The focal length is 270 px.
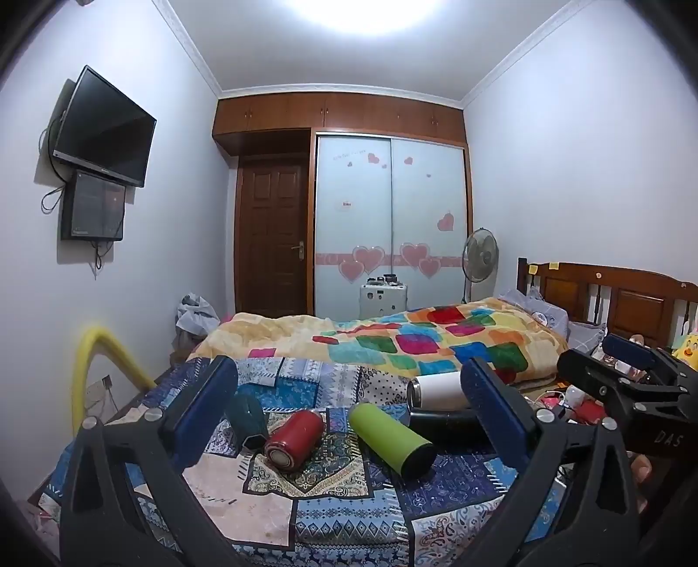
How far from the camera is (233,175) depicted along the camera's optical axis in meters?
2.75

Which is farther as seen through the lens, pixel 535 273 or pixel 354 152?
pixel 354 152

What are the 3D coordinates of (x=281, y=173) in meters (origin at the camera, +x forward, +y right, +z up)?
(2.810, -0.777, 1.217)

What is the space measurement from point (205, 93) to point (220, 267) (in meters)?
1.83

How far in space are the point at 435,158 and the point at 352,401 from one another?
7.803 ft

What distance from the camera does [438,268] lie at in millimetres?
2417

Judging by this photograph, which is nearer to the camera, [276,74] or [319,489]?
[319,489]

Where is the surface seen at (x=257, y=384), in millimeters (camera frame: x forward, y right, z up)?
(676, -256, -289)

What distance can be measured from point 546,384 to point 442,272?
168.9 centimetres

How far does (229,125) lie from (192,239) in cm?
118.0

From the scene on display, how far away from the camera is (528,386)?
81.4 cm

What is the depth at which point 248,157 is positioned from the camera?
2757 mm

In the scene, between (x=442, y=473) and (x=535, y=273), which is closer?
(x=442, y=473)

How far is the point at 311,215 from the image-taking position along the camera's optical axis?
2.27 meters

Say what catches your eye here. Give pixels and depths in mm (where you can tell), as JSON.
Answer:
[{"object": "wooden headboard", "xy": [615, 296]}, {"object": "red cup", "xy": [292, 440], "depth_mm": 334}, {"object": "patterned blue cloth", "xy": [349, 524]}, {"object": "black cup", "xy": [445, 420], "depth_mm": 370}, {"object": "colourful checked blanket", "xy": [414, 339], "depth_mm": 1016}, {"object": "yellow foam tube", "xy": [80, 370]}]

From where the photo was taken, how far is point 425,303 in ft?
7.97

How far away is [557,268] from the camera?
4.161 ft

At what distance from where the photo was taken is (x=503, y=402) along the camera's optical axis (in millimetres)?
75
